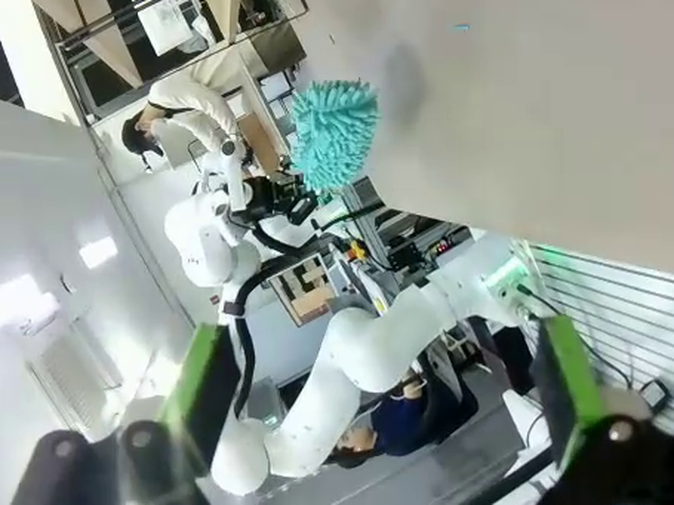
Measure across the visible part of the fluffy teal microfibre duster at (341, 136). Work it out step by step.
True size ≈ 10.7 cm
Edges: (297, 136), (372, 136)
Apparent size = 372 − 297 = 75 px
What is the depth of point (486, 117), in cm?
55.3
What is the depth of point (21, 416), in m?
2.120
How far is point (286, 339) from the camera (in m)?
4.001
